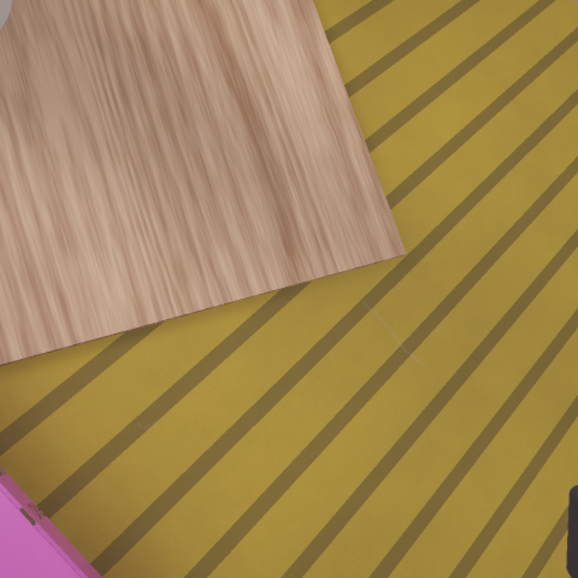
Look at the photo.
[request] For a student exercise: find the displacement, in the gripper frame, from the fingertips to the point at (125, 240). In m, please.
[reply] 0.062 left / 0.045 up / 0.104 forward
[request] For a student exercise: find the displacement, in the gripper frame, from the fingertips to the point at (123, 273). In m, please.
[reply] 0.062 left / 0.034 up / 0.100 forward
